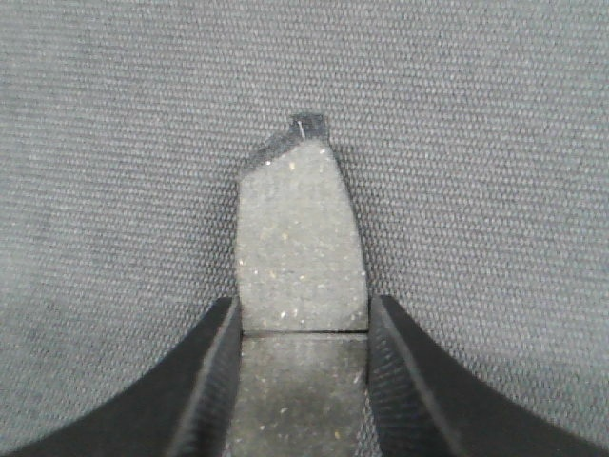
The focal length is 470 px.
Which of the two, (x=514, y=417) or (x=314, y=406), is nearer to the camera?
(x=514, y=417)

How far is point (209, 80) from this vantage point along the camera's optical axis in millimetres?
151

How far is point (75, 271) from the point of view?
0.497 ft

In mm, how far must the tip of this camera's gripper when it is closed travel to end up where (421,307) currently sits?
39

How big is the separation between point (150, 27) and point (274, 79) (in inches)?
1.77

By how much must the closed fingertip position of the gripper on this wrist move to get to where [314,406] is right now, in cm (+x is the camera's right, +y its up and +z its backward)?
(0.2, -1.7, 0.4)

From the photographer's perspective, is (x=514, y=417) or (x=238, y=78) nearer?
(x=514, y=417)

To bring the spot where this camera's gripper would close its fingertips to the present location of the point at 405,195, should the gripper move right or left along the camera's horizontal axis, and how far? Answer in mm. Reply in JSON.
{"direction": "right", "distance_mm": 30}

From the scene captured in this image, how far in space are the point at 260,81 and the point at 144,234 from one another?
0.061 metres

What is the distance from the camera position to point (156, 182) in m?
0.150

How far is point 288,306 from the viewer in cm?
11.7

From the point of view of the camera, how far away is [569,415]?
0.133 meters

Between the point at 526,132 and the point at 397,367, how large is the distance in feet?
0.284

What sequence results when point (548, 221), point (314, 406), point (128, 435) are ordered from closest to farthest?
point (128, 435) < point (314, 406) < point (548, 221)

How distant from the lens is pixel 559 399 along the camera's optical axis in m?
0.134

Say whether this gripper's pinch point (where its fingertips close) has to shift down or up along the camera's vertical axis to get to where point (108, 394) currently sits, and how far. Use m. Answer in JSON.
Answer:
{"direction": "down", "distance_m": 0.026}

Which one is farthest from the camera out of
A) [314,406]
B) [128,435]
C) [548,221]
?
[548,221]

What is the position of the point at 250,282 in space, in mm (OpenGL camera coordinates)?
(-14, -17, -118)

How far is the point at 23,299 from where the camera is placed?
153 mm

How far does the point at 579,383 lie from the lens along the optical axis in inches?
5.25

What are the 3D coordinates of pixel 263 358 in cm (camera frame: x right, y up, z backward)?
(-1.0, -3.6, -11.6)

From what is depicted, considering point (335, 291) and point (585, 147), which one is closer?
point (335, 291)

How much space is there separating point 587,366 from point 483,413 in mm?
84

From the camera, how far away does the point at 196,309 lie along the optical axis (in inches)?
5.76

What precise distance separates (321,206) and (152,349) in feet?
0.241

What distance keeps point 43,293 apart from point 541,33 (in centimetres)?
17.4

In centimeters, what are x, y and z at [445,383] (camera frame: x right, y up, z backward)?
(2.3, -2.8, -7.9)
